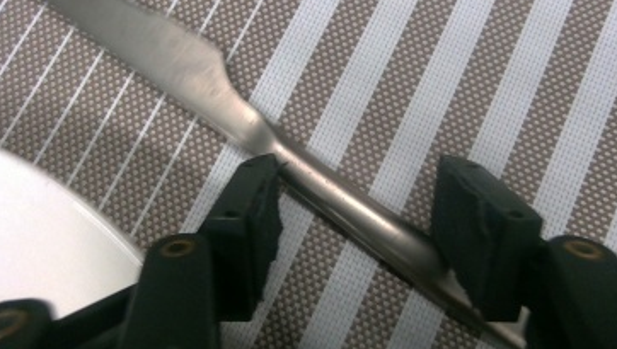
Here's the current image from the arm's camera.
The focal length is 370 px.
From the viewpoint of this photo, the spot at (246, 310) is seven centimetres away.
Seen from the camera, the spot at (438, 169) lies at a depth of nine centimetres.
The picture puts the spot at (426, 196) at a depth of eleven centimetres.
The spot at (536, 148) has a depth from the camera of eleven centimetres.
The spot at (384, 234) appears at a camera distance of ten centimetres.
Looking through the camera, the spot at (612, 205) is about eleven centimetres away.
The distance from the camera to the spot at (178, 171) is eleven centimetres.
